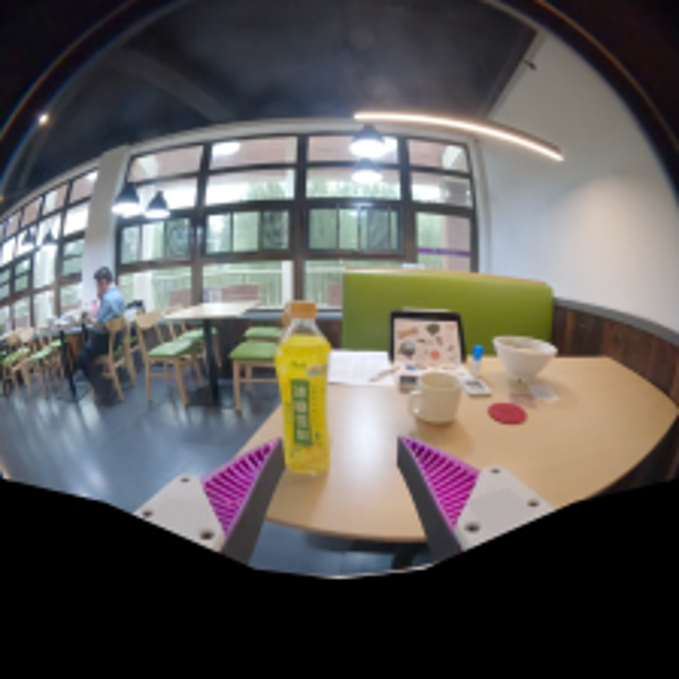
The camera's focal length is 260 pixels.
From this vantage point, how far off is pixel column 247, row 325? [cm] Approximately 285.2 centimeters
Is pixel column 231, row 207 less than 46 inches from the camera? No
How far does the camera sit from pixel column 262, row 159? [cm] Approximately 265.4 centimeters
